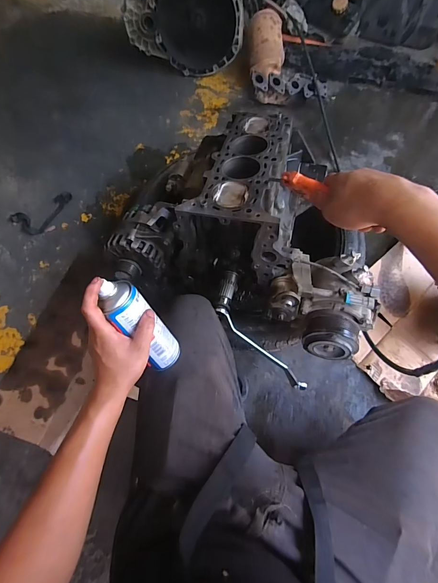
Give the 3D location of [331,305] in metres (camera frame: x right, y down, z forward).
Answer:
(0.214, 0.026, 0.606)

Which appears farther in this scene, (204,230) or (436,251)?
(204,230)

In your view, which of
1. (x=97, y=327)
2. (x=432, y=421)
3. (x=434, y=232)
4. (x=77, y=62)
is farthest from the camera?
(x=77, y=62)

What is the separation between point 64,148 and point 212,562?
1.25 metres

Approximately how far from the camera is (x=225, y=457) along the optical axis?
1.493 feet

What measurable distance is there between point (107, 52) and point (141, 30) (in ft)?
0.81

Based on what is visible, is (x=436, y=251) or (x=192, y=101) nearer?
(x=436, y=251)

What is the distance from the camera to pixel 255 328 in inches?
28.82

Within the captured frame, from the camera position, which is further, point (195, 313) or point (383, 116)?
point (383, 116)

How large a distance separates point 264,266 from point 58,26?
161.2 centimetres

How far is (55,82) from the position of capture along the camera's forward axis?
125.2cm

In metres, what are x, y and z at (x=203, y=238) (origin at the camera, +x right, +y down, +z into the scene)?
(-0.032, -0.106, 0.638)

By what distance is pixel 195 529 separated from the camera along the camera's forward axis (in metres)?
0.38

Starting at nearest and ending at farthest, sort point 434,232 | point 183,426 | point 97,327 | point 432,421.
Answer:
point 434,232, point 97,327, point 183,426, point 432,421

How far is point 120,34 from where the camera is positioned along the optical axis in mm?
1409

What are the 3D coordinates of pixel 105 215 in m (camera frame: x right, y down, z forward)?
(-0.364, -0.244, 1.016)

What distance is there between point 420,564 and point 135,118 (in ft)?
4.66

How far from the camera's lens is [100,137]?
3.785 ft

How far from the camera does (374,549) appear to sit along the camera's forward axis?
1.357 feet

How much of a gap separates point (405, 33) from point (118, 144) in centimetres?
138.4

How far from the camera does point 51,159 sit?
111.2 cm

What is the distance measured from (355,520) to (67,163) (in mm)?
1239

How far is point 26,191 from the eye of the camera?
1.05 metres
